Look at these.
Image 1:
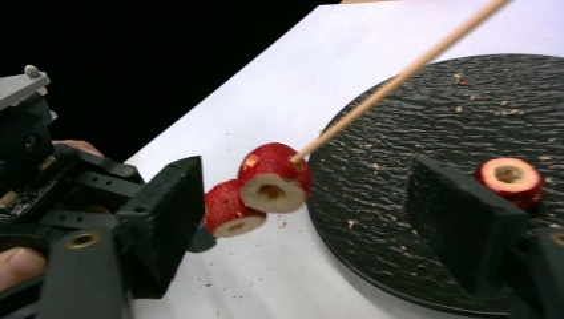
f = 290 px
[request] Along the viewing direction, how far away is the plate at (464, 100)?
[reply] It's about 0.227 m away.
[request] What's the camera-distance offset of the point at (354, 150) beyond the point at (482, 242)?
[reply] About 0.177 m further away.
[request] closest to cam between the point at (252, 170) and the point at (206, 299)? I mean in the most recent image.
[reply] The point at (252, 170) is nearer.
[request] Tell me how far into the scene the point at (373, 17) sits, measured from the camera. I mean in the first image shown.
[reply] Looks like 0.426 m.
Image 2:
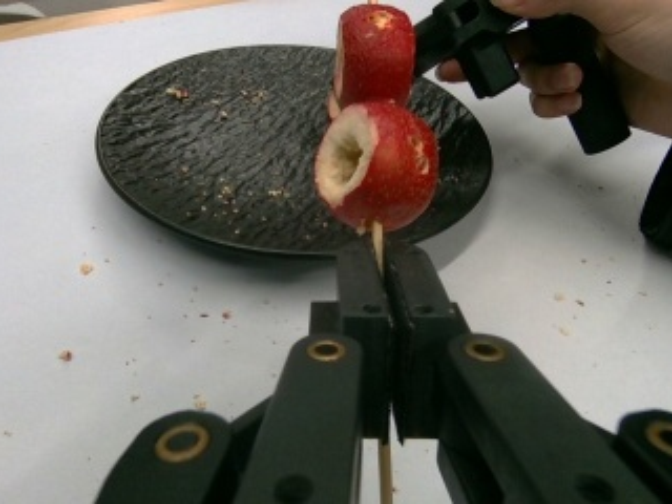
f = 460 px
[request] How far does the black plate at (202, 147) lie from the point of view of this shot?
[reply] 0.245 m.
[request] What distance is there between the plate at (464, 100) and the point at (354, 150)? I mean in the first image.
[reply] They're about 0.094 m apart.
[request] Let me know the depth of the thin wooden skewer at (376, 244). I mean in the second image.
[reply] 0.106 m or so.
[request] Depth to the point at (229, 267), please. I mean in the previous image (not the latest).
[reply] 0.239 m.
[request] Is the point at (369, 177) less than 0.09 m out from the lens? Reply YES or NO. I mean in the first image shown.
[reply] NO
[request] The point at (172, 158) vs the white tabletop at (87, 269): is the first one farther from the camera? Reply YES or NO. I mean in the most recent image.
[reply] YES
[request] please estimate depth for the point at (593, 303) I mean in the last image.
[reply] Its depth is about 0.206 m.
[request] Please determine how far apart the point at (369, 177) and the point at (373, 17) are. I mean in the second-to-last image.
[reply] They're about 0.310 m apart.
